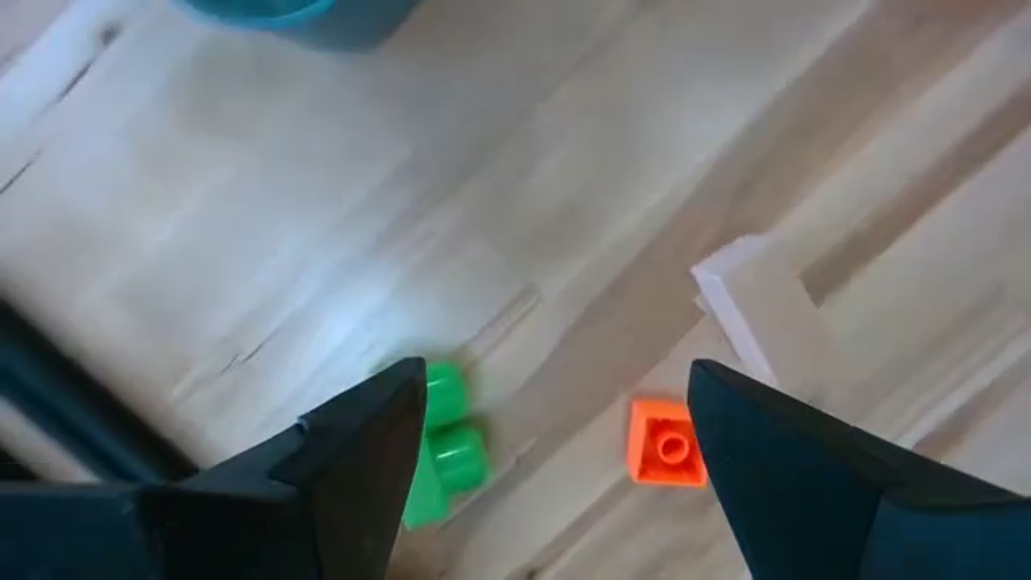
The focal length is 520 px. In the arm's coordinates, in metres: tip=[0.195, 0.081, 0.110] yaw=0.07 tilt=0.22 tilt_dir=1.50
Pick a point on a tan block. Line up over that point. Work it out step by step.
Tan block: at (749, 306)
Spot straight below the gripper: (534, 299)
Gap right in the image ~ 0.093 m
Gap up in the image ~ -0.003 m
Image right, in the arm's axes = (cos(yaw), sin(yaw)) = (cos(0.07), sin(0.07)) = (0.998, 0.070)
Image up, in the arm's axes = (-sin(yaw), cos(yaw)) = (-0.070, 0.998)
Move = gap right * image right + gap up * image up = 0.093 * (0.998, 0.070) + (-0.003) * (-0.070, 0.998) = (0.093, 0.004) m
New position = tip + move = (0.195, 0.081) + (0.093, 0.004) = (0.288, 0.085) m
Length of the move = sqrt(0.093**2 + 0.004**2) = 0.093 m
Lined up already (within 0.02 m)? 0.093 >= 0.02, so no
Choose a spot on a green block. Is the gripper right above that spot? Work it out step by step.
Green block: at (435, 443)
Spot straight below the gripper: (534, 299)
Gap right in the image ~ -0.043 m
Gap up in the image ~ -0.058 m
Image right, in the arm's axes = (cos(yaw), sin(yaw)) = (cos(0.07), sin(0.07)) = (0.998, 0.070)
Image up, in the arm's axes = (-sin(yaw), cos(yaw)) = (-0.070, 0.998)
Move = gap right * image right + gap up * image up = -0.043 * (0.998, 0.070) + (-0.058) * (-0.070, 0.998) = (-0.039, -0.061) m
New position = tip + move = (0.195, 0.081) + (-0.039, -0.061) = (0.156, 0.020) m
Length of the move = sqrt((-0.039)**2 + (-0.061)**2) = 0.072 m
Lined up (within 0.02 m)? 0.072 >= 0.02, so no
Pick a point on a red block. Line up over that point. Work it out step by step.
Red block: at (664, 443)
Spot straight below the gripper: (534, 299)
Gap right in the image ~ 0.058 m
Gap up in the image ~ -0.063 m
Image right, in the arm's axes = (cos(yaw), sin(yaw)) = (cos(0.07), sin(0.07)) = (0.998, 0.070)
Image up, in the arm's axes = (-sin(yaw), cos(yaw)) = (-0.070, 0.998)
Move = gap right * image right + gap up * image up = 0.058 * (0.998, 0.070) + (-0.063) * (-0.070, 0.998) = (0.062, -0.059) m
New position = tip + move = (0.195, 0.081) + (0.062, -0.059) = (0.257, 0.022) m
Length of the move = sqrt(0.062**2 + (-0.059)**2) = 0.086 m
Lined up already (within 0.02 m)? 0.086 >= 0.02, so no
